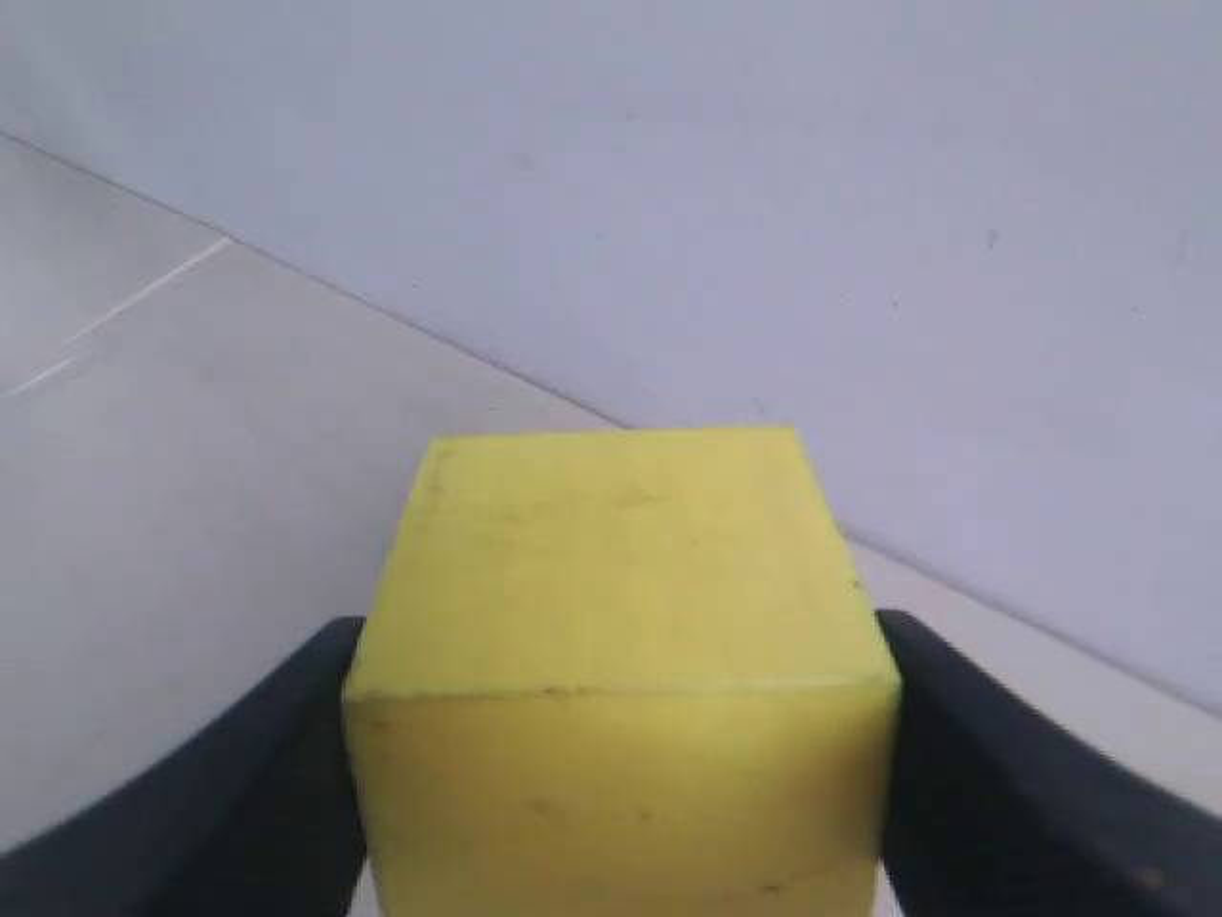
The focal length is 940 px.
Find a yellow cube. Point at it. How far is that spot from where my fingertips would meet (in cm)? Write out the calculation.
Where the fingertips would meet: at (621, 687), depth ≈ 12.0 cm
Yellow cube: at (621, 692), depth ≈ 9.4 cm
Ahead = object depth − fingertip depth = 9.4 − 12.0 = -2.6 cm
Right of the fingertips ≈ 0.0 cm
Down from the fingertips ≈ -0.7 cm
Distance = √(ahead² + right² + down²) = √((-2.6)² + 0.0² + (-0.7)²) = 2.7 cm
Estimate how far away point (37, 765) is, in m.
0.368
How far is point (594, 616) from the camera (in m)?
0.104
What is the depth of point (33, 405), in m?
0.641
